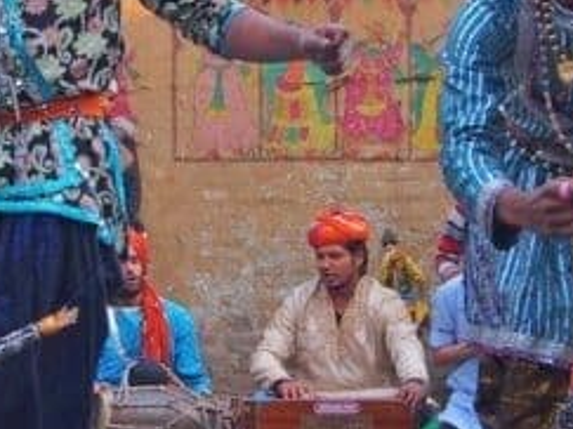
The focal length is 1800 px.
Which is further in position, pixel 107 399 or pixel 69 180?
pixel 107 399

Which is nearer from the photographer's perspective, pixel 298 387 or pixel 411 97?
pixel 298 387

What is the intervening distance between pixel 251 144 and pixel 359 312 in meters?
2.61

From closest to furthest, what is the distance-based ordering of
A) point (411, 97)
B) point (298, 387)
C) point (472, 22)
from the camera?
1. point (472, 22)
2. point (298, 387)
3. point (411, 97)

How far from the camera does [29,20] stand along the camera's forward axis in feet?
12.3

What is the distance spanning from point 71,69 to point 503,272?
1023mm

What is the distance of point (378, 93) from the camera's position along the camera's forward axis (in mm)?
10160

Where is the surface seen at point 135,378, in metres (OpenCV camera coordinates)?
(-0.70, 0.76, 8.35)

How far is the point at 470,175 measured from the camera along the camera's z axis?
3311mm

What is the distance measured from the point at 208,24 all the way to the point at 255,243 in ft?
21.1

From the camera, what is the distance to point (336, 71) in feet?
12.4

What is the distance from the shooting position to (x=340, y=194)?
1024 cm

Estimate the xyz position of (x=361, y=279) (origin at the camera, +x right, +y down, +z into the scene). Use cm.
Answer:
(34, 29, 819)

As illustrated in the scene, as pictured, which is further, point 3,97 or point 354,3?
point 354,3

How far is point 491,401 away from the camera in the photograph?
3.59 meters

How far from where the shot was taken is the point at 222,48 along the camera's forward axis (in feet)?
13.1

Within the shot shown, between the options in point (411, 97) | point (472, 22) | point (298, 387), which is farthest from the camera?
point (411, 97)

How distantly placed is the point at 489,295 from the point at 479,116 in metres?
0.36

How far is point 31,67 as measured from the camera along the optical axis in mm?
3747

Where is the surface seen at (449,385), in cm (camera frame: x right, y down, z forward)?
(72, 76, 802)

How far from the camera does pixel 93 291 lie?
12.8 feet

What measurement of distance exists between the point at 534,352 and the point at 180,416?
4.62m

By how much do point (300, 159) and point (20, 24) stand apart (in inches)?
260
